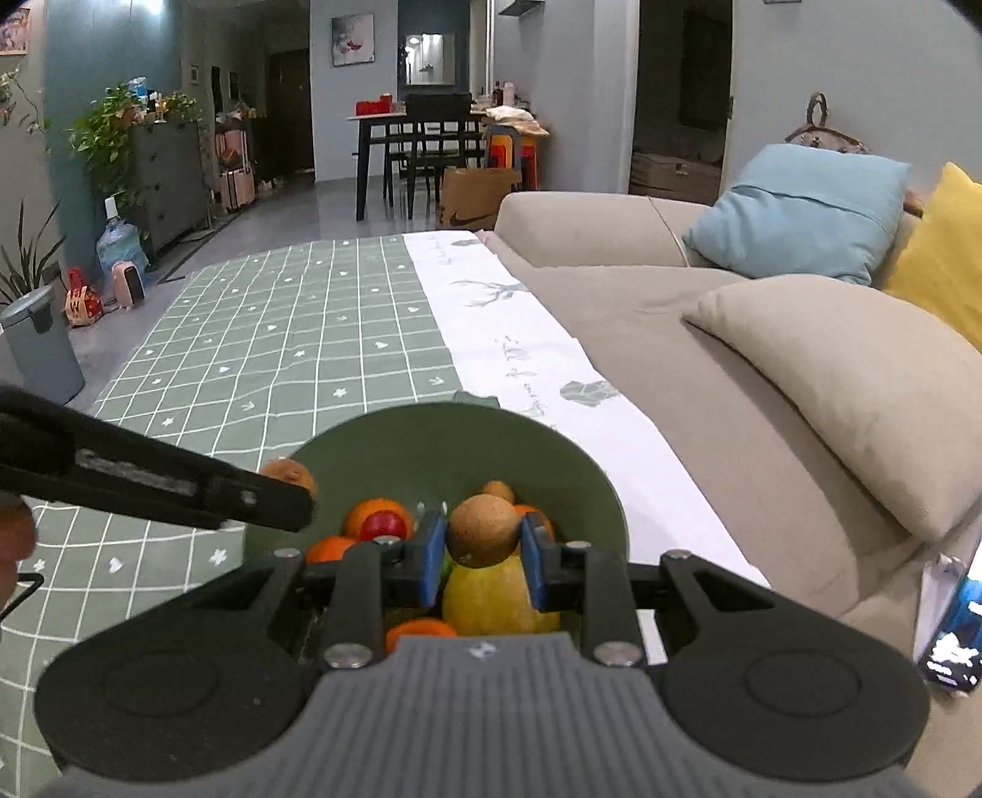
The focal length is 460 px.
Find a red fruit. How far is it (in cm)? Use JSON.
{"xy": [383, 522], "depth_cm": 25.3}
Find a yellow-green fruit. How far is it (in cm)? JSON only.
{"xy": [482, 600], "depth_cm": 20.9}
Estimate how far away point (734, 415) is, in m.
0.426
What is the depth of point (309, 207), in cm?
343.5
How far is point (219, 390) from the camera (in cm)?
45.5
